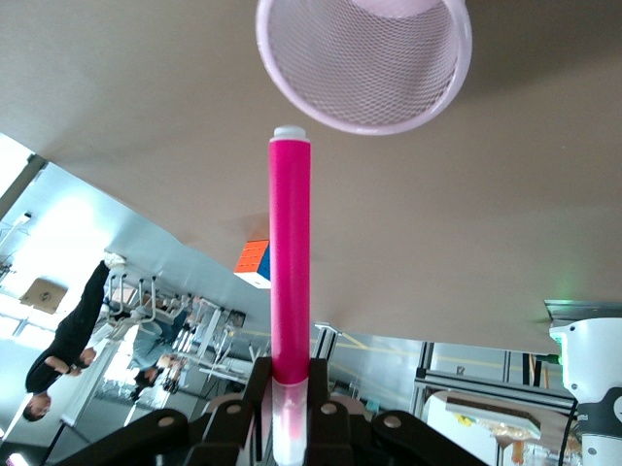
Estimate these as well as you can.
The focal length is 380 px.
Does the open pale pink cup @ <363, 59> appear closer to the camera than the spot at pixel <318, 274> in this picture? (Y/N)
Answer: Y
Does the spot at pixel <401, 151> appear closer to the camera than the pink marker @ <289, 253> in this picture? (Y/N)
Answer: N
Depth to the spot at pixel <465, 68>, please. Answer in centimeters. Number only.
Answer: 15.2
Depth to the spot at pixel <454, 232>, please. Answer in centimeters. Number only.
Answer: 44.1
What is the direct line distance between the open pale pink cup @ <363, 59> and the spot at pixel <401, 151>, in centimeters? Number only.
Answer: 13.9
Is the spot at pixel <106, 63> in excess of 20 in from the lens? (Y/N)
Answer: N
